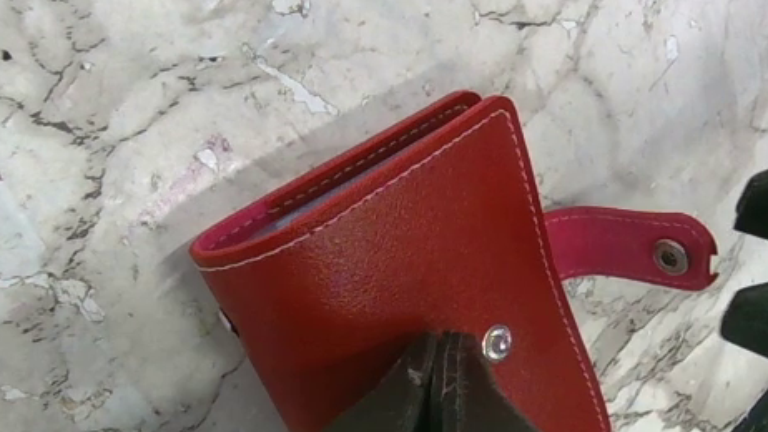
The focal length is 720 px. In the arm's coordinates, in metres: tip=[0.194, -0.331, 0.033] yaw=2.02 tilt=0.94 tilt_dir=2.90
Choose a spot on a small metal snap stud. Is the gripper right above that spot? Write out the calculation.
Small metal snap stud: pixel (501, 344)
Where the gripper would land: (376, 323)
Gap right in the picture ~ 0.020 m
Gap up in the picture ~ -0.004 m
Picture right, in the arm's axes = (cos(yaw), sin(yaw)) = (cos(2.02), sin(2.02)) = (-0.434, 0.901)
Picture up, in the arm's axes = (-sin(yaw), cos(yaw)) = (-0.901, -0.434)
Move = gap right * picture right + gap up * picture up = 0.020 * (-0.434, 0.901) + (-0.004) * (-0.901, -0.434) = (-0.005, 0.020) m
Target = tip + move = (0.194, -0.331) + (-0.005, 0.020) = (0.189, -0.311) m
Length of the move = sqrt((-0.005)**2 + 0.020**2) = 0.021 m
Lined up (within 0.02 m)? 0.021 >= 0.02, so no
